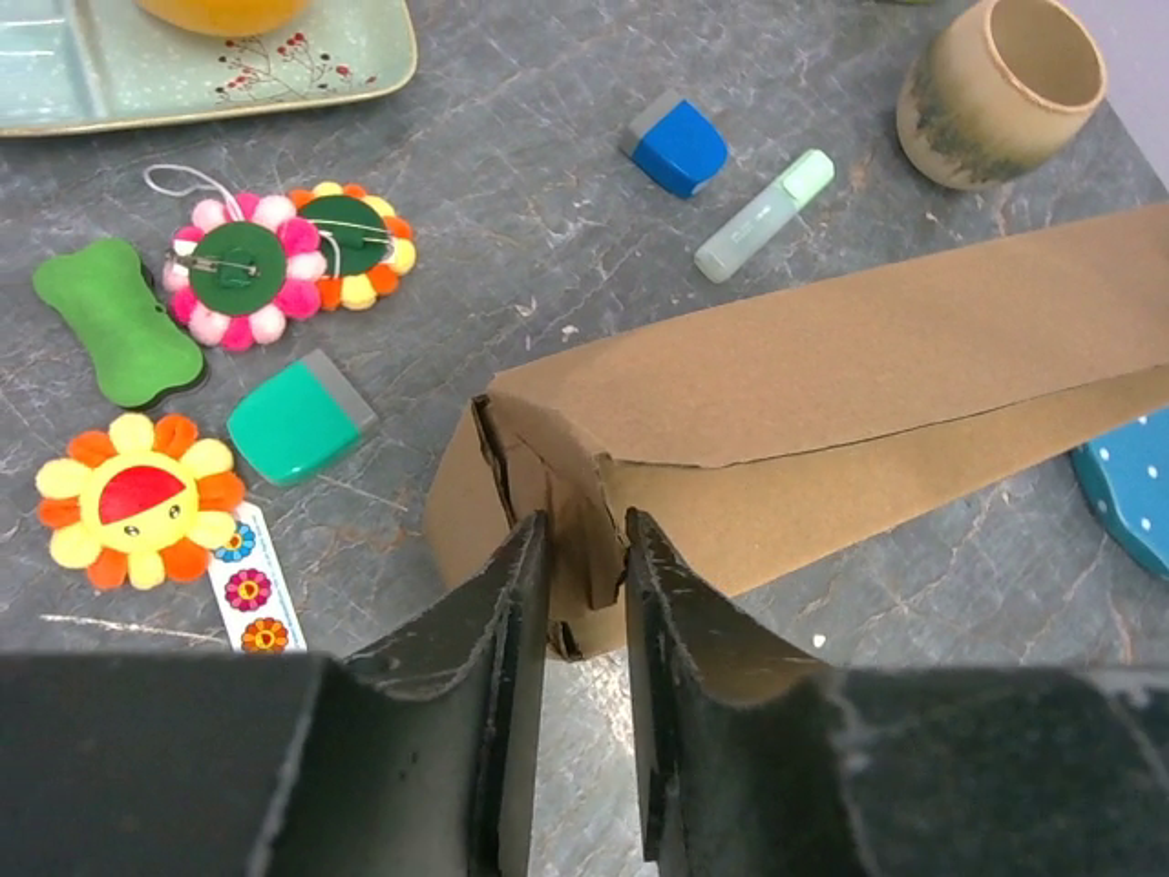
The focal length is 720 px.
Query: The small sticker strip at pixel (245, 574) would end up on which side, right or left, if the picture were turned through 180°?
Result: right
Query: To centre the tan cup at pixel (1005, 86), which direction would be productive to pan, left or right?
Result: right
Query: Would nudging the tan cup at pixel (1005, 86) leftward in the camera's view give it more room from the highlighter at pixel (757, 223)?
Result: no
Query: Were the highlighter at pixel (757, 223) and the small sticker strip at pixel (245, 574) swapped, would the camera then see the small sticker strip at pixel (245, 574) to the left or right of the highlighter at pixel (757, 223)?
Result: right
